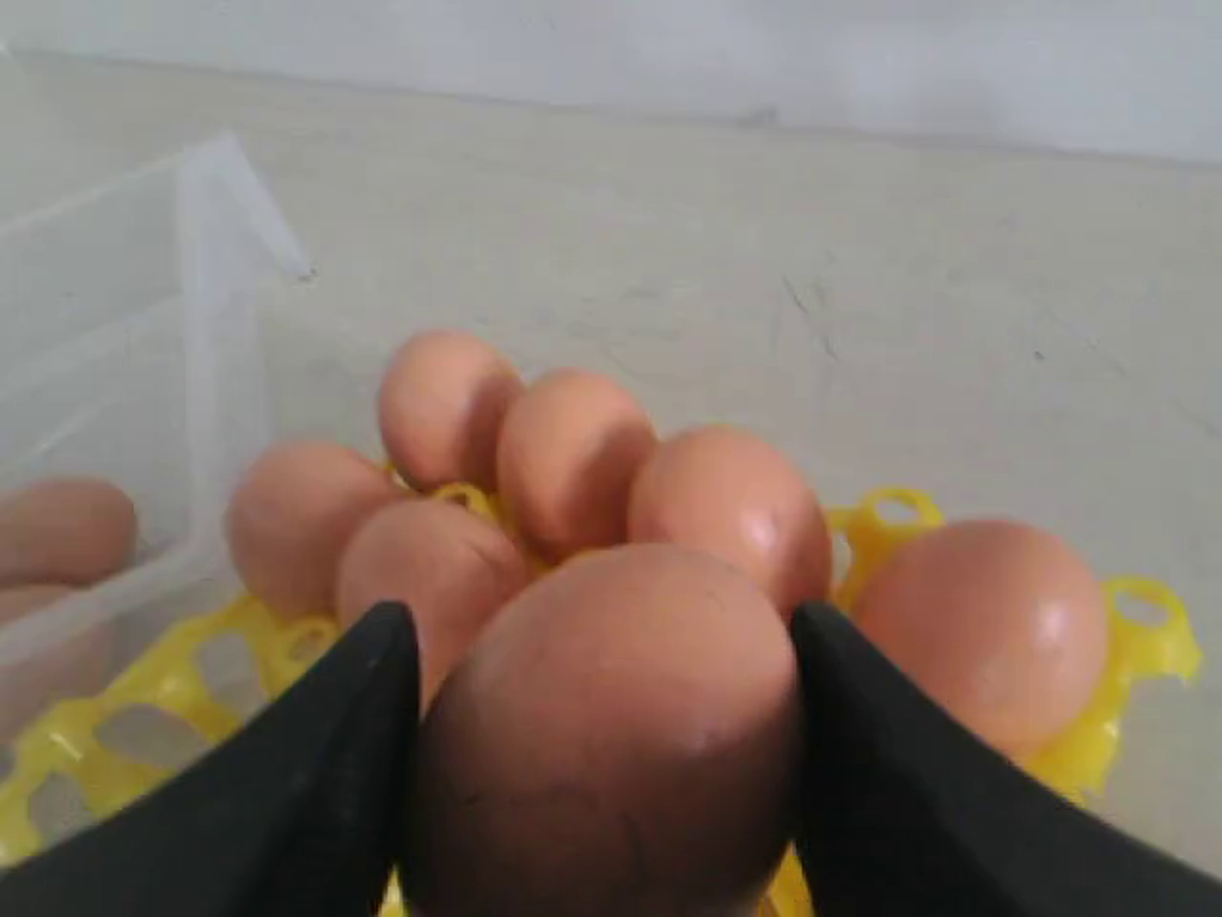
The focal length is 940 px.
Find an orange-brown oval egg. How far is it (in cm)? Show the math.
Position in the image: (308, 495)
Endpoints: (255, 594), (346, 448)
Apparent span = √((346 − 255)² + (594 − 448)²) = 172 px
Real span ≈ 4.2 cm
Depth = focal length × real span / apparent span = 940 × 4.2 / 172 = 23.0 cm
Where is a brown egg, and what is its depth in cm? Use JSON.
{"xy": [608, 765], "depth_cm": 8.6}
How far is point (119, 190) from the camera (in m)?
0.392
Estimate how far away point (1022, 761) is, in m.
0.174
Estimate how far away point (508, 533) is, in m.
0.237
